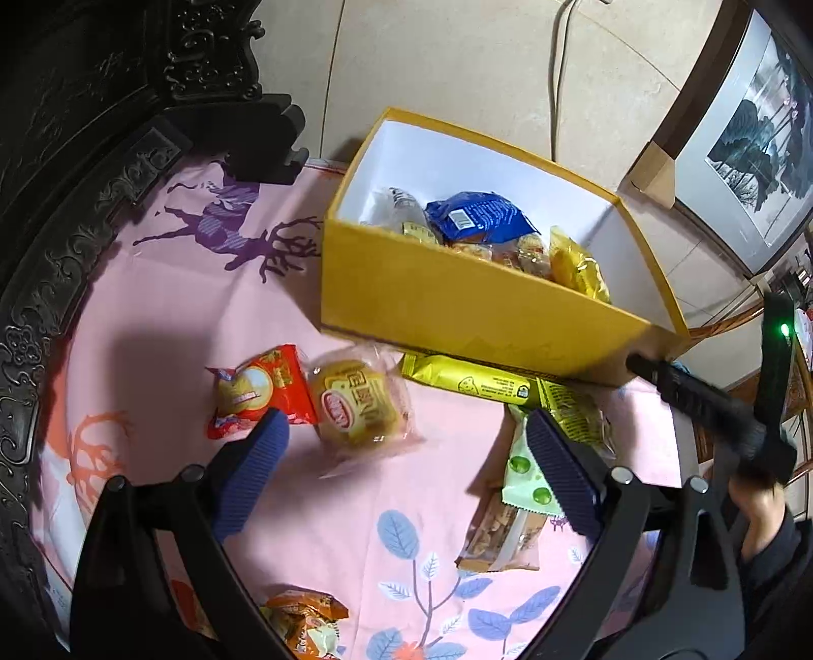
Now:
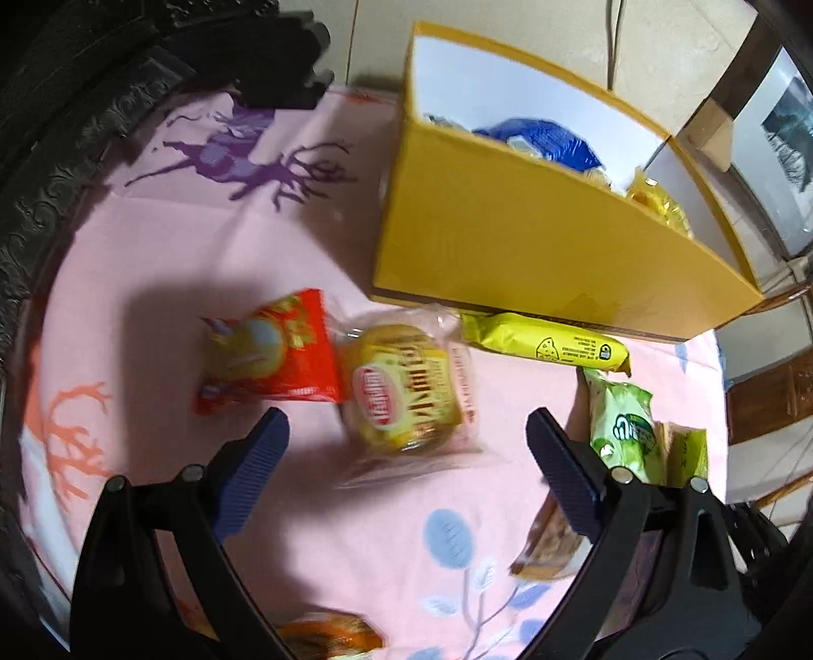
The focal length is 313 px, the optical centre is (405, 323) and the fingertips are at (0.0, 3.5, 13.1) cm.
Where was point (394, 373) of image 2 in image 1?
[347, 393]
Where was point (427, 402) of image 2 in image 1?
[372, 409]
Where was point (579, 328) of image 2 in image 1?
[500, 371]
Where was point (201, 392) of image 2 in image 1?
[214, 423]
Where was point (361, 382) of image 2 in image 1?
[325, 403]
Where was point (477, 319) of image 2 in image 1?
[415, 359]
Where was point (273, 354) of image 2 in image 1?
[264, 392]
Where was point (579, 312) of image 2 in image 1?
[501, 358]
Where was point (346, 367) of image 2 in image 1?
[315, 396]
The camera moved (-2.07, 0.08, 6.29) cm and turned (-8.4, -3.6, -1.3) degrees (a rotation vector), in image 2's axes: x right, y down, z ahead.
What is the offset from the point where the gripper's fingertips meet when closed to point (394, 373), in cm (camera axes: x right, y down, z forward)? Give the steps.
Same point in image 1: (347, 393)
Lens distortion: too large to triangulate
Depth by eye ≈ 13.9 cm
Right of the camera = (x − centre x) × depth ÷ focal length = (394 − 405) × 13.9 ÷ 313 = -0.5 cm
Down from the camera = (y − centre y) × depth ÷ focal length = (373 − 323) × 13.9 ÷ 313 = 2.2 cm
Offset = (right, down, depth) − fingertips = (-0.5, 2.2, 13.9) − (0.0, 3.5, 13.1) = (-0.5, -1.3, 0.8) cm
Between the fingers? maybe
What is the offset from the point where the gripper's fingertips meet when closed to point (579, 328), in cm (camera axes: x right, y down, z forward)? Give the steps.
Same point in image 1: (500, 371)
Lens distortion: too large to triangulate
Depth by eye ≈ 18.5 cm
Right of the camera ≈ 11.5 cm
Down from the camera ≈ 0.4 cm
Offset = (right, down, depth) − fingertips = (11.5, 0.4, 18.5) − (0.0, 3.5, 13.1) = (11.5, -3.1, 5.4) cm
Between the fingers? no
